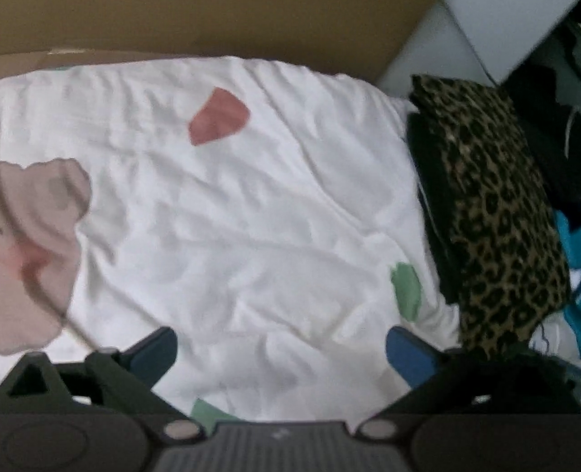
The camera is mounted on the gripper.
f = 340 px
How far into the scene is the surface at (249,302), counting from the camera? 24.1 centimeters
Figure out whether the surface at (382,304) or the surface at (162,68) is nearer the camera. The surface at (382,304)
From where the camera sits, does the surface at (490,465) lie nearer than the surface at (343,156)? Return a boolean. True
